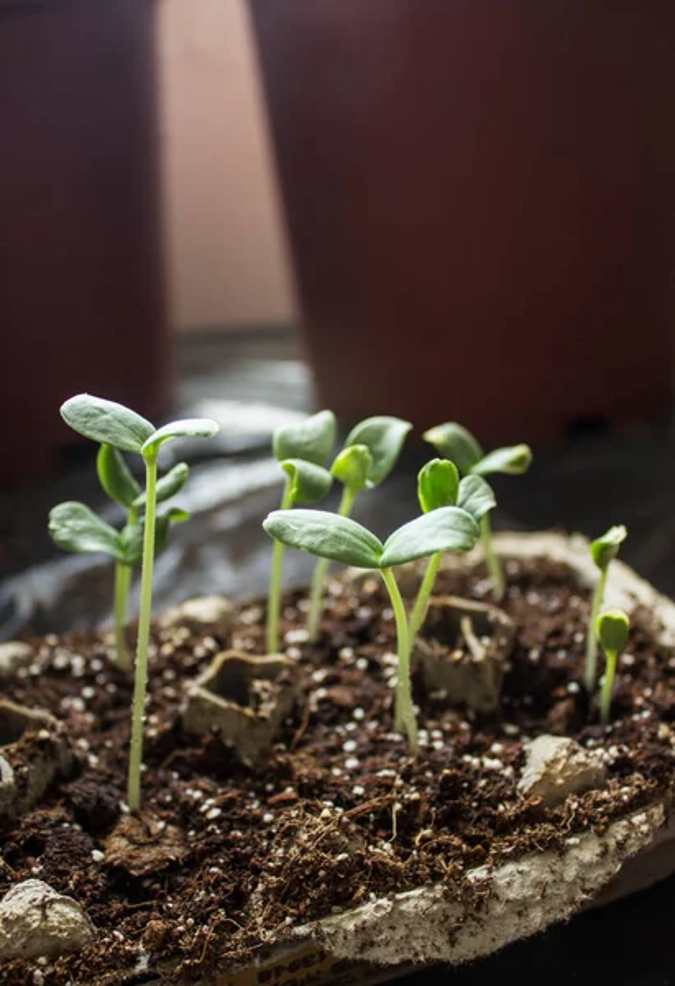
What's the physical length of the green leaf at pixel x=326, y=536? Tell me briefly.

Around 2.1 cm, longest side.

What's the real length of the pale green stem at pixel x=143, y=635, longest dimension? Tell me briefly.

6.8 cm or so.

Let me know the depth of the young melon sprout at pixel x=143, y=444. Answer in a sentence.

It's about 30.2 cm away.

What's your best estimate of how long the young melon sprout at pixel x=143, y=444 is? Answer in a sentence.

My estimate is 7.0 cm.

